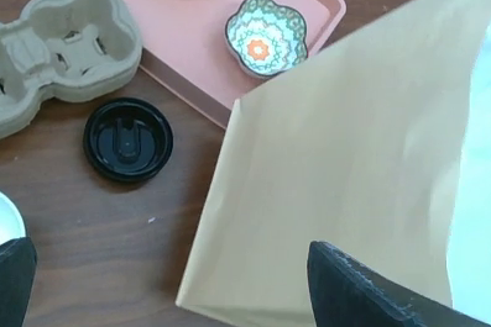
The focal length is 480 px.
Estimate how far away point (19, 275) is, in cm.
13.4
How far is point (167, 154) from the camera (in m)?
0.495
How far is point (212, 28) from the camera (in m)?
0.569
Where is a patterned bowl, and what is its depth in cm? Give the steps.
Pixel: (266, 35)
Opposite edges: (231, 51), (302, 16)
Apparent size = √((302 − 231)² + (51 − 16)²) = 79 px
Real size ≈ 9.1 cm
Depth = focal length × real size / apparent size = 480 × 9.1 / 79 = 55.3 cm
